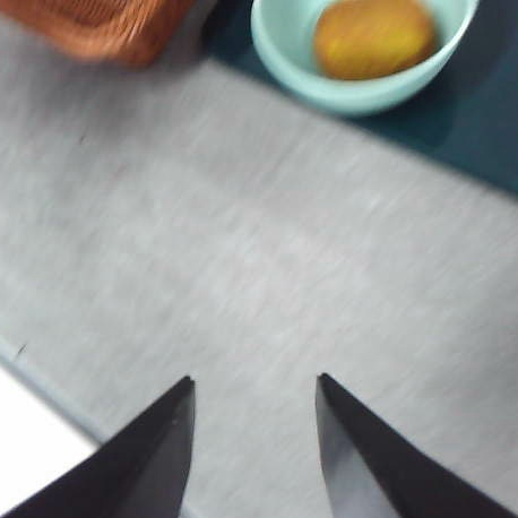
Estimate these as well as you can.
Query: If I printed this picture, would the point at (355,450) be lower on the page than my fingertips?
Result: yes
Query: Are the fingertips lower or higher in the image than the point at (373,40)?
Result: lower
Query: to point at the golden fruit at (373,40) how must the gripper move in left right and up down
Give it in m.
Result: 0.066 m right / 0.088 m up
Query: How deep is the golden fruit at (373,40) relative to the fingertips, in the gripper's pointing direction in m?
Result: ~0.207 m
